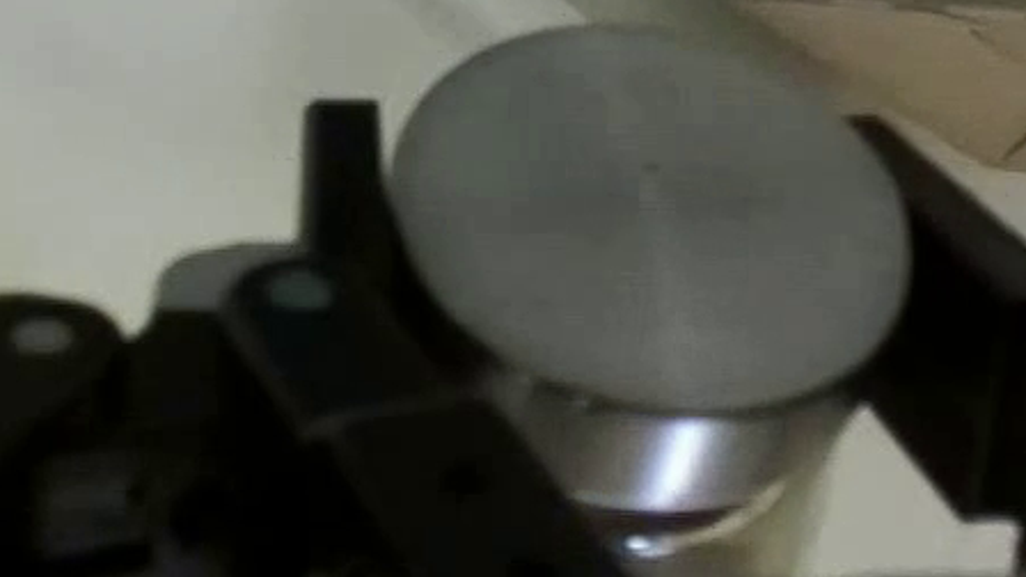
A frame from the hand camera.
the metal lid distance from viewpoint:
142 millimetres.
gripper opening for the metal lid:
43 millimetres.
